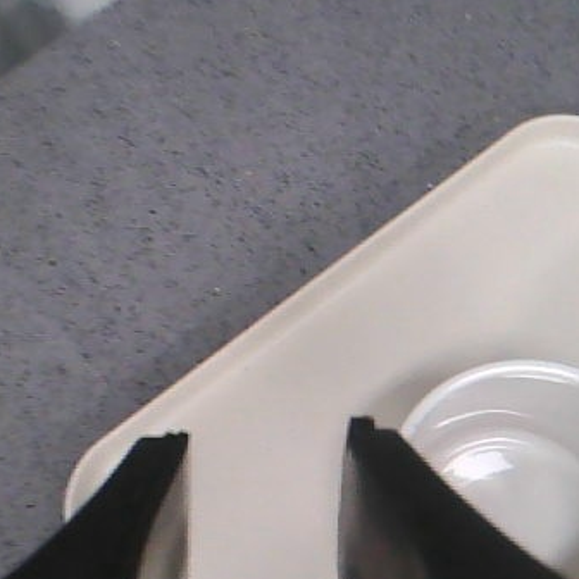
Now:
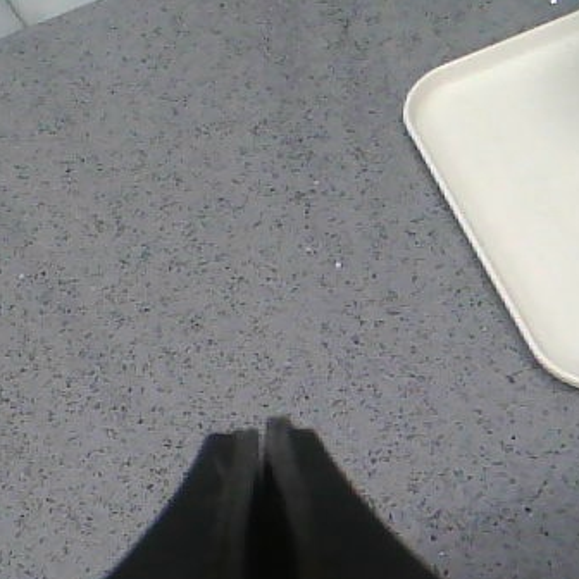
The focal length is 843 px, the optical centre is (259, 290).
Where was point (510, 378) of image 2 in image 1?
out of view
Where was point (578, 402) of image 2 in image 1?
out of view
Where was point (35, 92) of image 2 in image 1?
out of view
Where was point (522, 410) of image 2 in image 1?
out of view
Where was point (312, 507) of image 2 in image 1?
on the gripper
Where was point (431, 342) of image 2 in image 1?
out of view
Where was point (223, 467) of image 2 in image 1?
on the gripper
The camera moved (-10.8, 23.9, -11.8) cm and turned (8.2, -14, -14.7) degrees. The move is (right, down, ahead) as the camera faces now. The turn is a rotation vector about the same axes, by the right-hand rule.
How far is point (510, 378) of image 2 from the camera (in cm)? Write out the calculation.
Match in image 1: out of view, so can't triangulate
Depth ~ 39.1 cm
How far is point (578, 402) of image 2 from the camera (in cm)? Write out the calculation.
Match in image 1: out of view, so can't triangulate
Depth ~ 37.7 cm
